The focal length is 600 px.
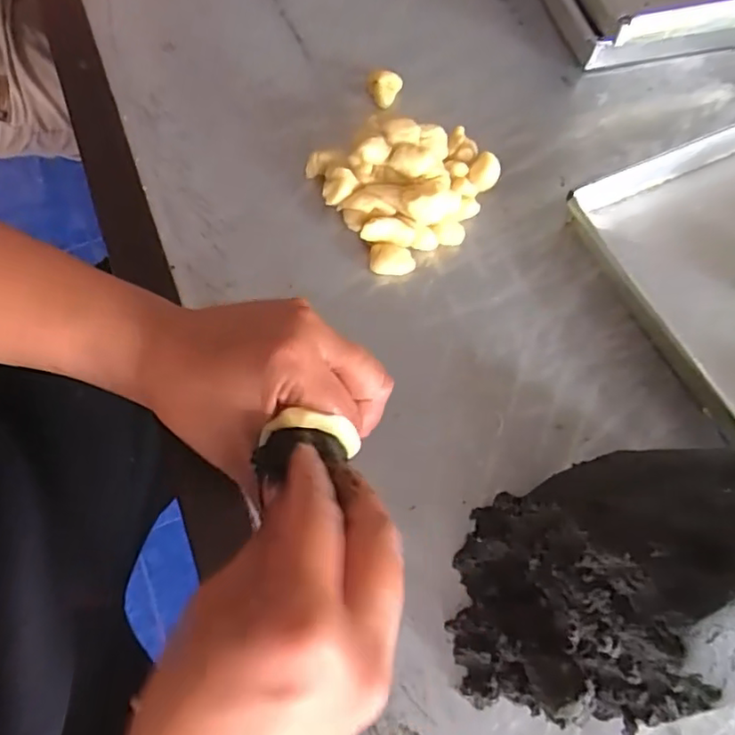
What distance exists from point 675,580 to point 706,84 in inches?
16.26

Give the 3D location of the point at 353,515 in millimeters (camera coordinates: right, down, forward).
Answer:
(-6, 59, 246)

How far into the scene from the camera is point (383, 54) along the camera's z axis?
0.478 m

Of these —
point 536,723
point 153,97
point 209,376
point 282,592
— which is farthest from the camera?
point 153,97

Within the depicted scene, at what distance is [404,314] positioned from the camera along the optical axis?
1.286 feet

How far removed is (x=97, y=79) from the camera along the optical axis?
42.9 centimetres

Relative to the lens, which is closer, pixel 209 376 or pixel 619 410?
pixel 209 376

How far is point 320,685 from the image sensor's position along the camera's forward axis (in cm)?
20.0

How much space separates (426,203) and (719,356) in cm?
20.9

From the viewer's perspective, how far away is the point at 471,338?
0.389 metres

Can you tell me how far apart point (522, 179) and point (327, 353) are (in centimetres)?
24.0

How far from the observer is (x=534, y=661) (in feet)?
0.980

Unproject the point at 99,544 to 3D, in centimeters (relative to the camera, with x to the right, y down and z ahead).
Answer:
(-19.6, 12.8, 42.8)

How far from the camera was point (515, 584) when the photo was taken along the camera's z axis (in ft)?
1.048

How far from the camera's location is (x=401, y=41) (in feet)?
1.609

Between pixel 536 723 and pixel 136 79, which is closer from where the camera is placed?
pixel 536 723

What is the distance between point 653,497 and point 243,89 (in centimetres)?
39.5

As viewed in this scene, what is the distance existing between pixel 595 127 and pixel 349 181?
0.689 feet

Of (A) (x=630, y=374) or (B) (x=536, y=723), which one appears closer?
(B) (x=536, y=723)

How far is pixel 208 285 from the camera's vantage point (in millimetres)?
389

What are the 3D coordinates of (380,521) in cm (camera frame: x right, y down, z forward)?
(0.4, 6.1, 24.3)

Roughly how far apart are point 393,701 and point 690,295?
30.9cm

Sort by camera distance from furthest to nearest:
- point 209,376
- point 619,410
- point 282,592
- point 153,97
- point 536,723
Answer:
point 153,97, point 619,410, point 536,723, point 209,376, point 282,592
